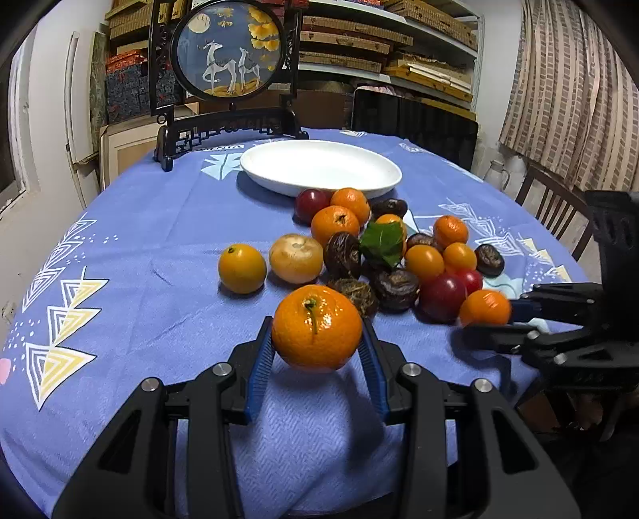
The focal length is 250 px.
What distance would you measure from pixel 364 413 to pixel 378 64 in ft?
5.387

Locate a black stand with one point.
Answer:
[231, 52]

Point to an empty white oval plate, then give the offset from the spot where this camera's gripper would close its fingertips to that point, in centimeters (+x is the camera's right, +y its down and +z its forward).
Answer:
[320, 167], offset (0.8, -21.0, 29.6)

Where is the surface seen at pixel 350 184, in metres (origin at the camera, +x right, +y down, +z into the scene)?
(0.055, -0.125, 0.375)

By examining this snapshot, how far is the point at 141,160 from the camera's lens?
46.7cm

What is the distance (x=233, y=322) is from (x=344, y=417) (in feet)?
0.321

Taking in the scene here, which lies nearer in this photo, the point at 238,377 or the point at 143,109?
the point at 238,377

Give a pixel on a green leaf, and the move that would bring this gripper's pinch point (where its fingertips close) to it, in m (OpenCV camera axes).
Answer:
(382, 240), offset (0.053, -0.052, 0.060)

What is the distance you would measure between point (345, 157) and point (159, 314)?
1.393 feet

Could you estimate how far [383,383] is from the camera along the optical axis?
0.073m

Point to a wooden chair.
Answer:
[559, 208]

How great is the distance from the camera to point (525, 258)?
0.252m

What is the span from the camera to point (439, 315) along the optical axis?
16.4 centimetres

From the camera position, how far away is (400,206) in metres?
0.274

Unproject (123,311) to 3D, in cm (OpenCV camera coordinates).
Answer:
(-15.3, 3.8, 14.7)

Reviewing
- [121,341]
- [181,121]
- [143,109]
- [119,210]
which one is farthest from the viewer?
[143,109]

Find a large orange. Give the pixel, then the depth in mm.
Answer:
(316, 326), 95 mm

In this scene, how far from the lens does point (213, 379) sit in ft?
0.223

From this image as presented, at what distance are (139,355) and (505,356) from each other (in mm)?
260

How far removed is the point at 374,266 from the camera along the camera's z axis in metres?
0.198

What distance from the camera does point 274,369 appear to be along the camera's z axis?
5.30 inches

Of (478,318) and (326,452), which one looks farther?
(478,318)
